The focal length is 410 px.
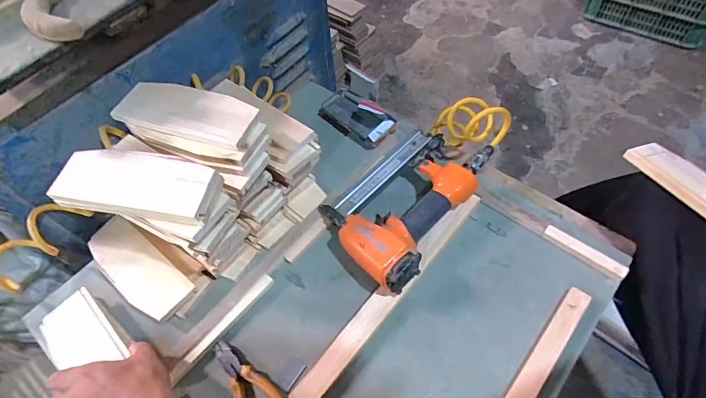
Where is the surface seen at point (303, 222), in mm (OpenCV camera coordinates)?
(-74, 35, 614)

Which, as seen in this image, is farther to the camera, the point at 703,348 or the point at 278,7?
the point at 278,7

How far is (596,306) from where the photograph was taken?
523 millimetres

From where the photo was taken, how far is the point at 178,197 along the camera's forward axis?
43.5cm

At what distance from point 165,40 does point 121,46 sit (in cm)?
5.9

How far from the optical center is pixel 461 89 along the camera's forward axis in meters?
1.42

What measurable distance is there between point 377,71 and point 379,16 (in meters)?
0.36

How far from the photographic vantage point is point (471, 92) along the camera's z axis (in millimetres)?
1416

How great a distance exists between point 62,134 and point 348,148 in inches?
16.16

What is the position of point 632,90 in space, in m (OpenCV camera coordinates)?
(0.905, -0.350, 1.327)

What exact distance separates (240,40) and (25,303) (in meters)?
0.65

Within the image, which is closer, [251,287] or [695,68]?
[251,287]

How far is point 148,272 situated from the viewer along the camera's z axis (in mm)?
562

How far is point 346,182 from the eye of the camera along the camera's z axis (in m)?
0.64

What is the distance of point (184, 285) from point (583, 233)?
55.5cm

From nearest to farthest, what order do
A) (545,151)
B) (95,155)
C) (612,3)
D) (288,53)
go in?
(95,155)
(288,53)
(545,151)
(612,3)

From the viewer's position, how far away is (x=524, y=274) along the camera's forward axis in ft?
1.84

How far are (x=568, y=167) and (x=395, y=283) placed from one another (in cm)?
90.7

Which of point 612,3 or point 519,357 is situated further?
point 612,3

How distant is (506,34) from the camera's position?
1.53 meters

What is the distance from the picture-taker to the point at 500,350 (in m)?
0.51

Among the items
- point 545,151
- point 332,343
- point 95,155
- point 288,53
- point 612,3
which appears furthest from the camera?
point 612,3

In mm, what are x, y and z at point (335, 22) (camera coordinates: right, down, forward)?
(-55, -548, 1275)
